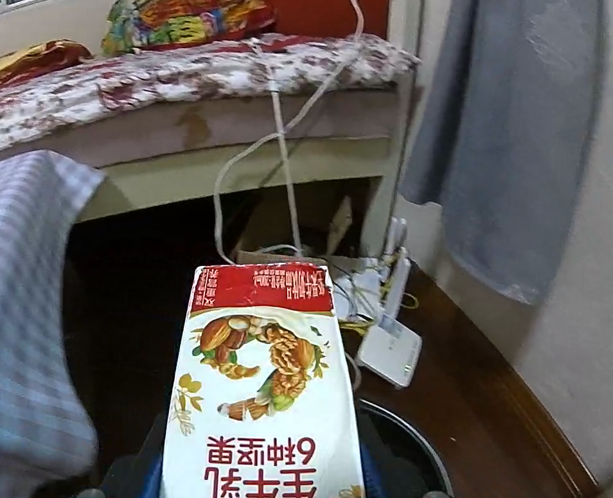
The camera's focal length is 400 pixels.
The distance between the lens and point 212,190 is 74.0 cm.
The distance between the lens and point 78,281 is 64.9 cm.
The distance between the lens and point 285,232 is 101.5 cm.
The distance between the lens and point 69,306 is 61.0 cm.
